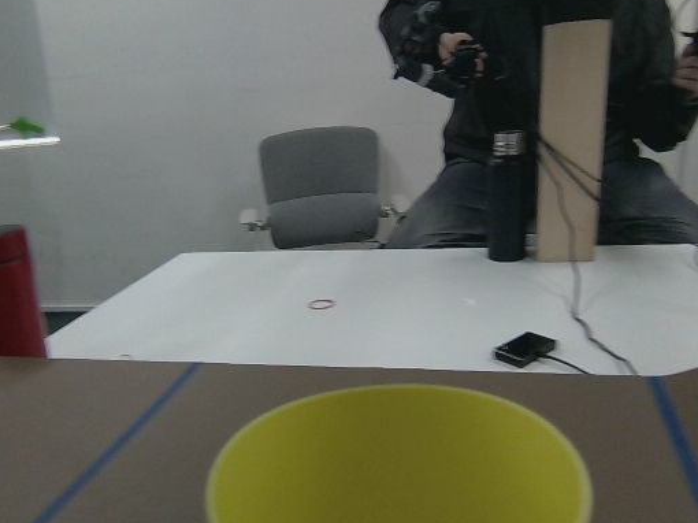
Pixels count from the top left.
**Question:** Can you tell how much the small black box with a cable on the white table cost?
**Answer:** No, I can't tell its price from the photo.

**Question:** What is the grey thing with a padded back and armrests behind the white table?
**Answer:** An office chair

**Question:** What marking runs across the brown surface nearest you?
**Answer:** Blue stripes

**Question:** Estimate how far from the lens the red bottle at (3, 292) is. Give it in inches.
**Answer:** 26.3 in.

